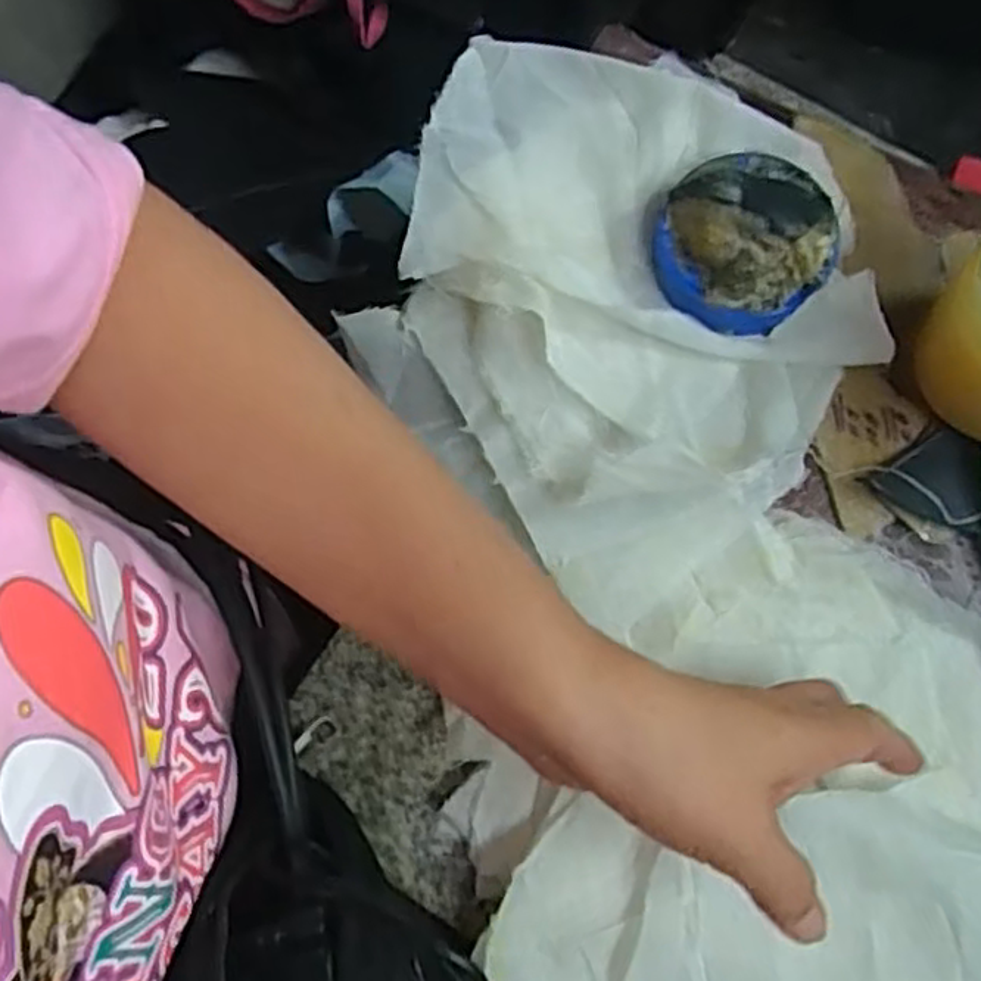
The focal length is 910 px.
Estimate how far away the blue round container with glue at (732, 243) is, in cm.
37.7
